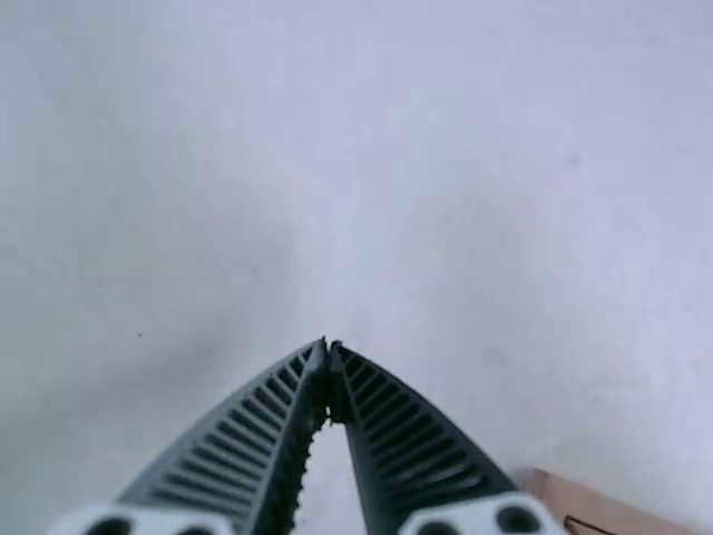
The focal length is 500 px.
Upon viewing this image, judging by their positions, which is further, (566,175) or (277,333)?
(566,175)

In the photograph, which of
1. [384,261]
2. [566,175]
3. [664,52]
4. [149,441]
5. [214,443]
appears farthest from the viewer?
[664,52]

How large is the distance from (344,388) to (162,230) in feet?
0.28

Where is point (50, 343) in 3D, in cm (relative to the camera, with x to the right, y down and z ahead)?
(-8.6, 2.1, 14.3)

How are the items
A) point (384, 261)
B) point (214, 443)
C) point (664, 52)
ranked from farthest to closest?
point (664, 52) > point (384, 261) > point (214, 443)

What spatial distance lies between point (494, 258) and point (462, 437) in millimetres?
94

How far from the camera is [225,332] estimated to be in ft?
0.50

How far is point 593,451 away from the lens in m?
0.17

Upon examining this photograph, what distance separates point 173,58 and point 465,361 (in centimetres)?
14.0

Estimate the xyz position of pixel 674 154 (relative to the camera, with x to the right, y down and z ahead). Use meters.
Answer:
(0.126, -0.045, 0.199)

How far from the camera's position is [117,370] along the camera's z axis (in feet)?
0.47

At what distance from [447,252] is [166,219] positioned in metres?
0.09

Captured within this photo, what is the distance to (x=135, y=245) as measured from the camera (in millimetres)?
153

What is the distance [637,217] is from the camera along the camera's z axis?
19.0 cm

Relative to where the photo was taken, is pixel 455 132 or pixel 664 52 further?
pixel 664 52

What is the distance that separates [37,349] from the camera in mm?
142

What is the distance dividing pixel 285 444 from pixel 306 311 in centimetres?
6.9

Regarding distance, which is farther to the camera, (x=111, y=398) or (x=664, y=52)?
(x=664, y=52)

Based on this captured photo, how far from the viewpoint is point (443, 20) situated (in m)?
0.19

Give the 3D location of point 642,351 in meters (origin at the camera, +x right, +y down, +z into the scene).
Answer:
(0.101, 0.029, 0.178)

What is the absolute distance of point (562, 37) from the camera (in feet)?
0.66

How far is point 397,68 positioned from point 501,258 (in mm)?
79

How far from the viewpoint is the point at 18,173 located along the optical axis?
152mm
